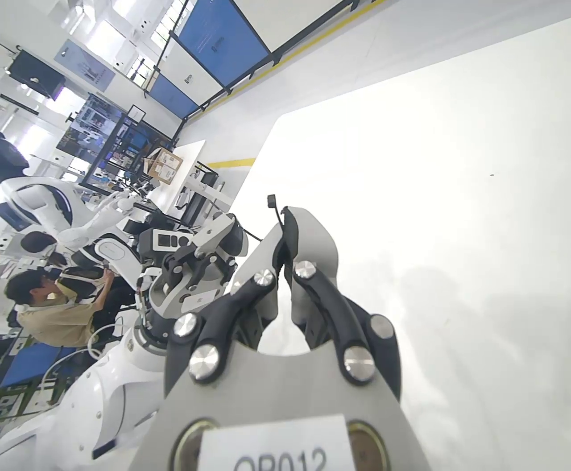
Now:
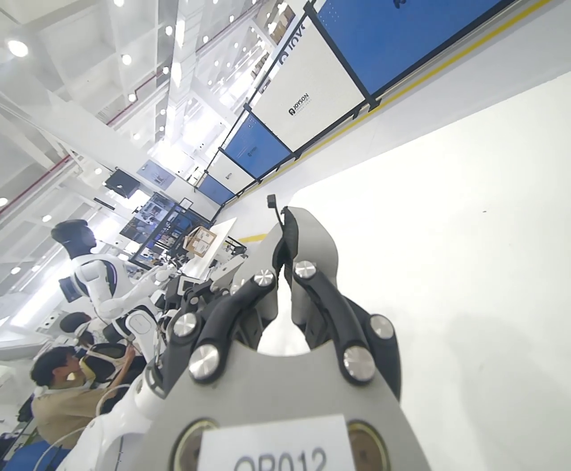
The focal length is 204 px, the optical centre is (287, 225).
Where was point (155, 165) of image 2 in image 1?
[80, 50]
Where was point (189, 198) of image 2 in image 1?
[139, 106]
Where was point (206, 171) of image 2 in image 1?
[156, 68]
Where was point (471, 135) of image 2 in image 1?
[503, 74]
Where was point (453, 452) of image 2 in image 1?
[412, 376]
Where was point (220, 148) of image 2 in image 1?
[172, 33]
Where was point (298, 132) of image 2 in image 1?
[278, 18]
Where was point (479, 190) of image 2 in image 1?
[493, 149]
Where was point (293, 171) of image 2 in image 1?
[271, 82]
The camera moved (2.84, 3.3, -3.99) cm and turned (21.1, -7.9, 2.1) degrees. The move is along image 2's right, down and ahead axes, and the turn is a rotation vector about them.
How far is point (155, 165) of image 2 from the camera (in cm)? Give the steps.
Same point in image 1: (80, 50)
Lens distortion: too large to triangulate
Depth by eye ≈ 468.4 cm
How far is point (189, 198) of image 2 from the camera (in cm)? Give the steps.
Same point in image 1: (139, 106)
Lens distortion: small
Without the rotation = (139, 106) rotated by (-21.1, 7.9, -2.1) degrees = (190, 201)
Parallax in y = 201 - 198 = 3 px, too small to triangulate
Depth by eye ≈ 502.6 cm
